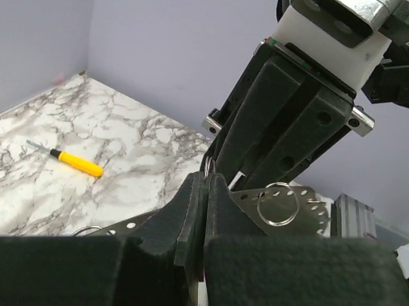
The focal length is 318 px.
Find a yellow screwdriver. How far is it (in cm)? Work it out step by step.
Pixel: (77, 162)
Endpoints: (26, 140), (103, 173)
Apparent span = sqrt((103 - 26)^2 + (173 - 140)^2) = 84 px
Physical span ≈ 15.5 cm
Distance = focal length * physical span / apparent span = 318 * 15.5 / 84 = 58.7 cm
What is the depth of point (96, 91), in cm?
77.8
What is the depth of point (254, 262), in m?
0.032
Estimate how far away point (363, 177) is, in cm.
77.1
